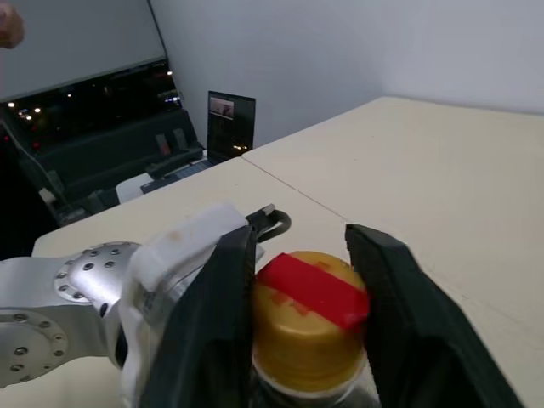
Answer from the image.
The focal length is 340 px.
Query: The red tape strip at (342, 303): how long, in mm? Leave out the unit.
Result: 27
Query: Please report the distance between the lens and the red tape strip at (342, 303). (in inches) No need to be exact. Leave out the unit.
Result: 3
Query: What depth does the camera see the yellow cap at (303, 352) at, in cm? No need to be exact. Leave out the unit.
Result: 7
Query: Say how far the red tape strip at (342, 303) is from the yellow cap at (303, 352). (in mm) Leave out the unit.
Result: 13
